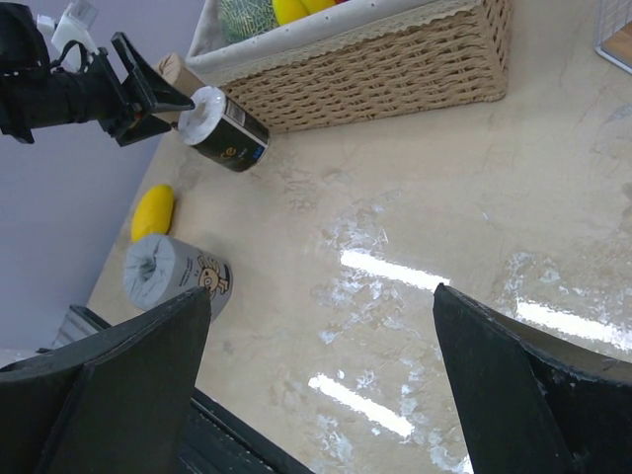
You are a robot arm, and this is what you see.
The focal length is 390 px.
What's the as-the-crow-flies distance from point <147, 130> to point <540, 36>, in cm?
52.8 cm
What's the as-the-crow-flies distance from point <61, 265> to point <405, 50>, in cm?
72.5 cm
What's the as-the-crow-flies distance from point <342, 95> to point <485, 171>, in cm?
20.0 cm
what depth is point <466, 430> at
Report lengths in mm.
114 mm
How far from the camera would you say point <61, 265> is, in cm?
74.2 cm
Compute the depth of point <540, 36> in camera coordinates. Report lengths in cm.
44.3 cm
